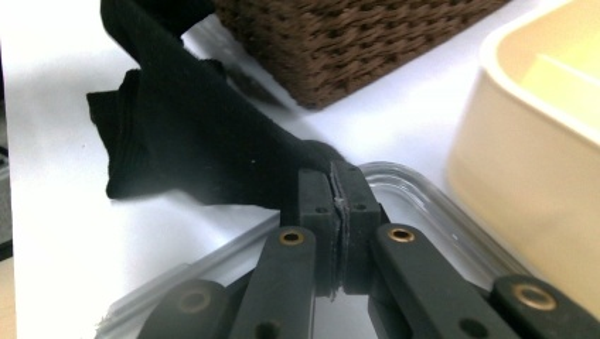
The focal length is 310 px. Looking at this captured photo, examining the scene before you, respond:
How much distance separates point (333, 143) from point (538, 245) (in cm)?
11.1

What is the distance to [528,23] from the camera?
12.0 cm

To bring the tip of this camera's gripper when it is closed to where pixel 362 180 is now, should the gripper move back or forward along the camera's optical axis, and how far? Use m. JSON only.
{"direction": "back", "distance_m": 0.021}

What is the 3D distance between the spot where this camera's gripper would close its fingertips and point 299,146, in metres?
0.020

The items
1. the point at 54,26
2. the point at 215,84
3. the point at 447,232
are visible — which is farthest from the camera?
the point at 54,26

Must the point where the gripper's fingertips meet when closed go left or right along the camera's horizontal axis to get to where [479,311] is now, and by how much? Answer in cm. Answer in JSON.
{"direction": "right", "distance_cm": 1.9}

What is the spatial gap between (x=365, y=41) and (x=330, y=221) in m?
0.148

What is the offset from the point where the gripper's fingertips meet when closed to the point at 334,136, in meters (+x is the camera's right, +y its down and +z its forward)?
(0.013, -0.027, 0.080)

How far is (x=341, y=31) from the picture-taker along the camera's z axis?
173 millimetres

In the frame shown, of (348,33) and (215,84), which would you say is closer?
(215,84)

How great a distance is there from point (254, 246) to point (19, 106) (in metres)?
0.234

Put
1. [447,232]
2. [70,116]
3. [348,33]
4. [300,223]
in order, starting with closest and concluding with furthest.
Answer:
1. [300,223]
2. [447,232]
3. [348,33]
4. [70,116]

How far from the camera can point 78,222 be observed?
17.3 centimetres

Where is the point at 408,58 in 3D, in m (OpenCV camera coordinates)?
(0.078, -0.080, 0.221)

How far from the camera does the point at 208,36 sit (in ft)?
0.900

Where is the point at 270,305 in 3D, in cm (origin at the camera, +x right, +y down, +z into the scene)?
(-0.5, 2.3, 5.1)

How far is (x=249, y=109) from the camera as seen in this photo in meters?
0.121

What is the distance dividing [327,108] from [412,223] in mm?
95

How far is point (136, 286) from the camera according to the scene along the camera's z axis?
5.82 inches

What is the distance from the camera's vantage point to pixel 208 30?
0.916ft

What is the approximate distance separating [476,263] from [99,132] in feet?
0.789

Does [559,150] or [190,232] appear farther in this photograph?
[190,232]

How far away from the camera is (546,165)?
4.07 inches

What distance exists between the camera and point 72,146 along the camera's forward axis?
0.210 metres

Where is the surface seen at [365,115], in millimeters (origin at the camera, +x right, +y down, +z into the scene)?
(43, -35, 201)

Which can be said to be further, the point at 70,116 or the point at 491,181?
the point at 70,116

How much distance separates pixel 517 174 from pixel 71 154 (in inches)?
9.95
